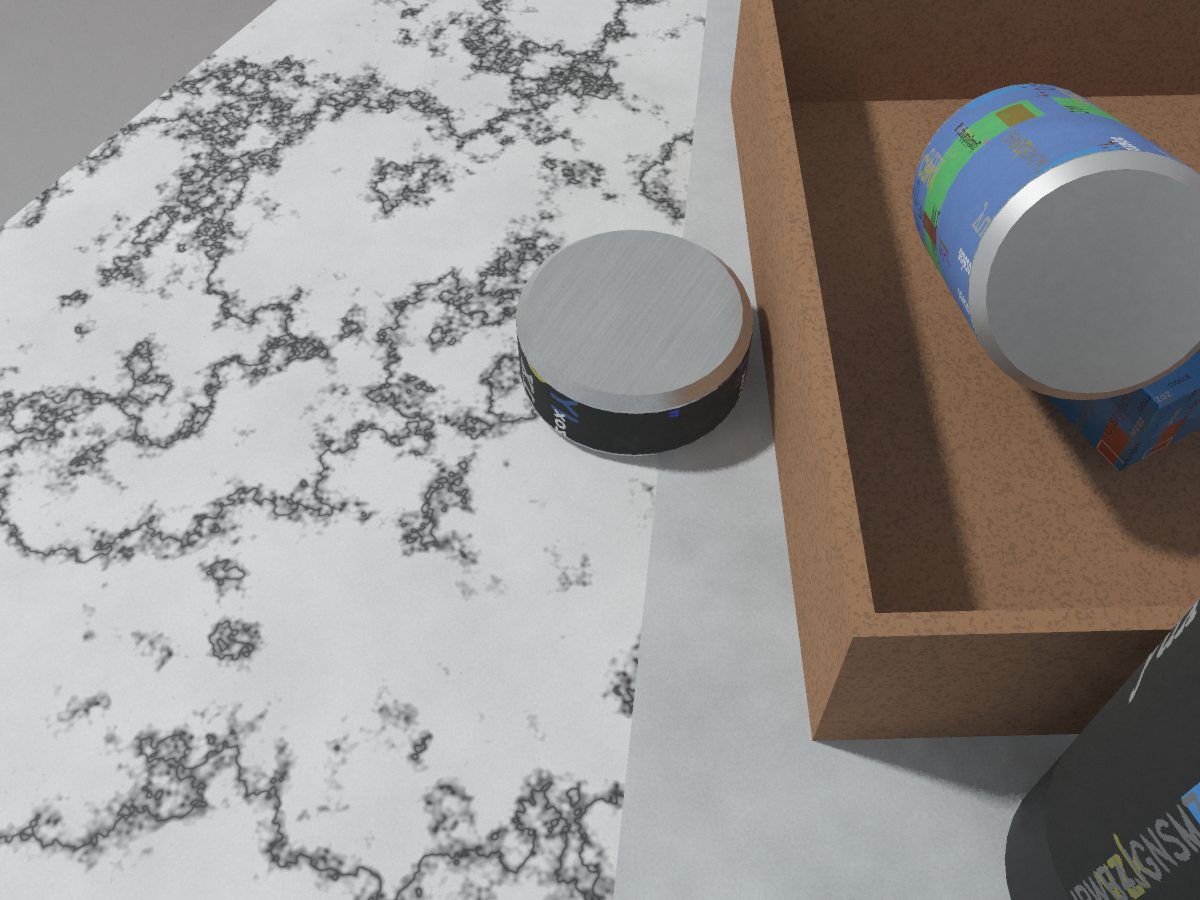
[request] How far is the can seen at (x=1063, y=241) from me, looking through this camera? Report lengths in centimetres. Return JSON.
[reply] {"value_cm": 33.8}
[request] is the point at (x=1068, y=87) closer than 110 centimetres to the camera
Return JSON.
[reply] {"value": true}
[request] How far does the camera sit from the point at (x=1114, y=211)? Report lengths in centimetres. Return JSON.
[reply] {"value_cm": 33.3}
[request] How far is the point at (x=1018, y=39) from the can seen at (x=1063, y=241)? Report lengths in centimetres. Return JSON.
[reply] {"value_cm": 21.9}
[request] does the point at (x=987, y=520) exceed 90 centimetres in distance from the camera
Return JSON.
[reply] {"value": false}
